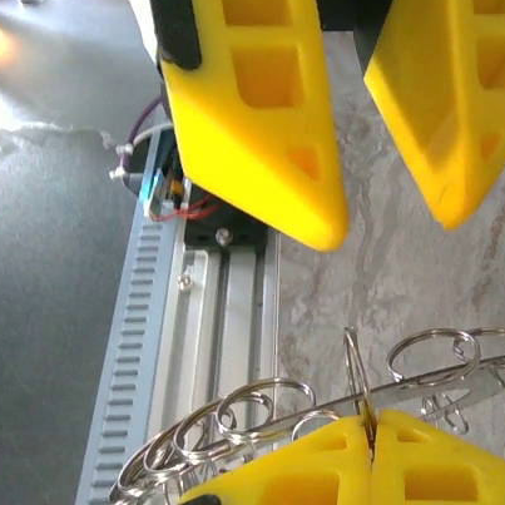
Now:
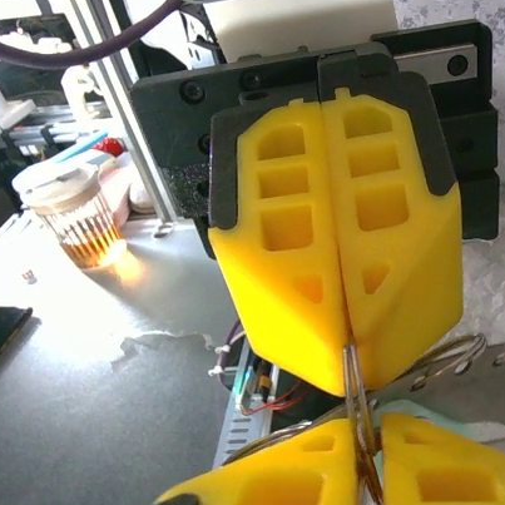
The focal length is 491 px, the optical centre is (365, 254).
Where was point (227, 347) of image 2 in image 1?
[130, 147]
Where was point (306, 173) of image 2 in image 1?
moved
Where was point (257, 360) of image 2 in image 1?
[167, 164]
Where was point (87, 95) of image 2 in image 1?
out of view
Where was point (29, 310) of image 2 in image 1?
out of view
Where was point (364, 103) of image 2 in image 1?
out of view
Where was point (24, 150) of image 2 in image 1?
out of view
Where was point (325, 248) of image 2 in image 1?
moved
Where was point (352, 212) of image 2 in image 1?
moved
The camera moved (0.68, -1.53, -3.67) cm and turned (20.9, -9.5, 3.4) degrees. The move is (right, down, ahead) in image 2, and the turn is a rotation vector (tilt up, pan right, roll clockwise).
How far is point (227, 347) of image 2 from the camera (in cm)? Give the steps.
In image 1: (130, 147)
Lens distortion: small
Without the rotation = (130, 147) rotated by (-20.9, 9.5, -3.4) degrees = (225, 340)
Parallax in y = 340 - 347 = -7 px, too small to triangulate
Estimated depth ≈ 53.6 cm
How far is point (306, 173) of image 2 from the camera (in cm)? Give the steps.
In image 1: it moved, so can't triangulate
Estimated depth ≈ 10.4 cm
